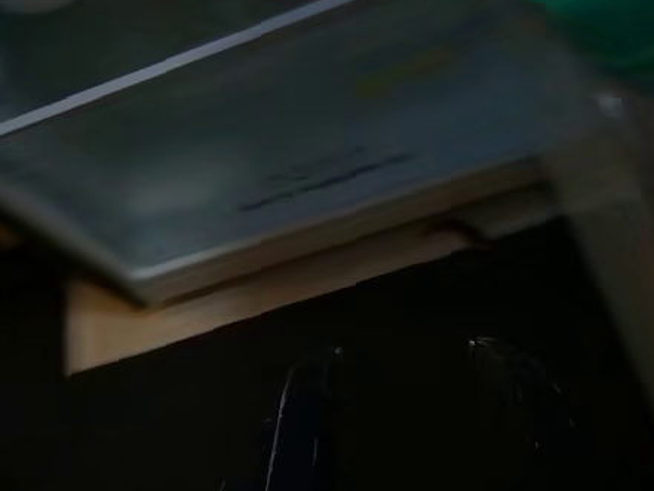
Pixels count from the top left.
pixel (258, 294) camera depth (cm): 62.6
farther target (pixel (42, 138), pixel (242, 193)): pixel (242, 193)
pixel (22, 220) depth from viewpoint (cm): 48.9
depth at pixel (334, 309) (cm): 59.6
pixel (478, 184) observed depth (cm): 55.4
camera-to-pixel (263, 248) distance (cm): 58.5
